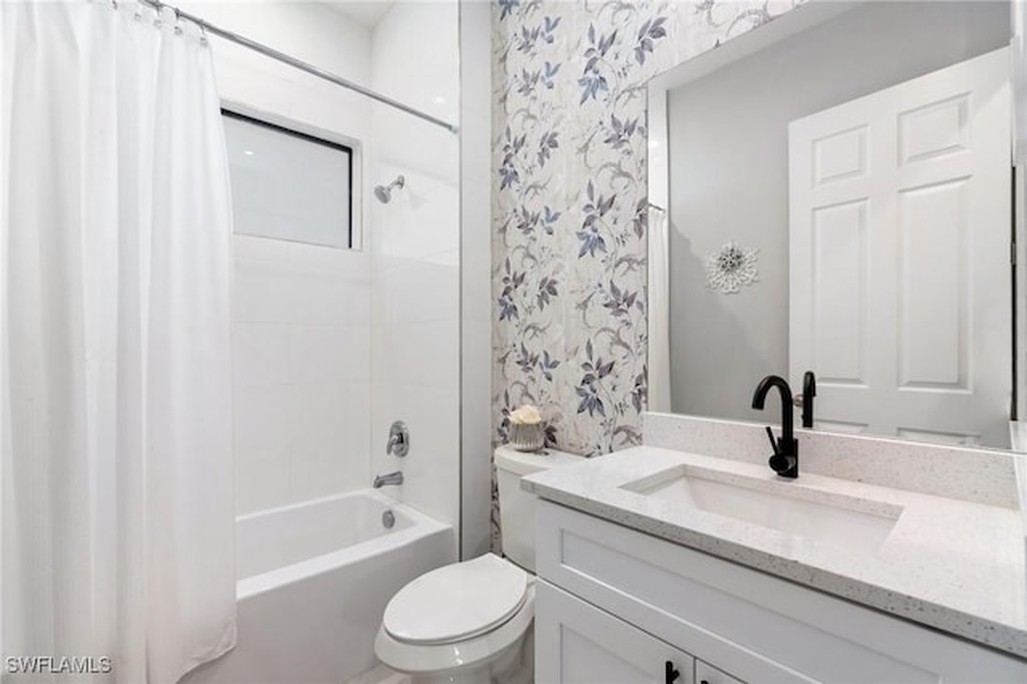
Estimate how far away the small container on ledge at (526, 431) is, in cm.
160.8
